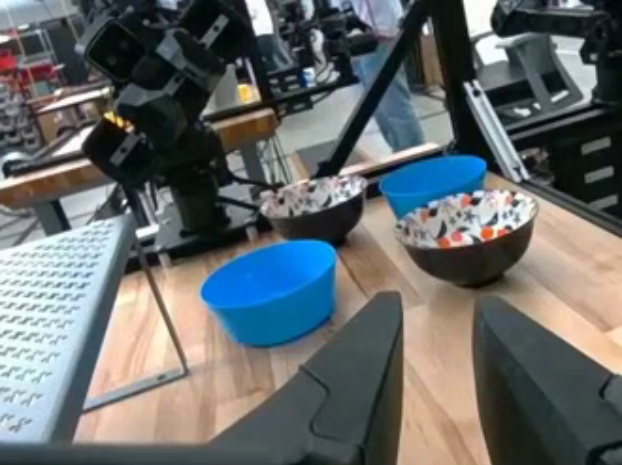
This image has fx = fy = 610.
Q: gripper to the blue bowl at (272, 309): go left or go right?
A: left
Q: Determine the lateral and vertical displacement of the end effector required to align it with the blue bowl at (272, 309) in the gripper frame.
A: left 11.1 cm; down 19.0 cm
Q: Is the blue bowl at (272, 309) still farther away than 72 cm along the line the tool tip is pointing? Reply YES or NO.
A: NO
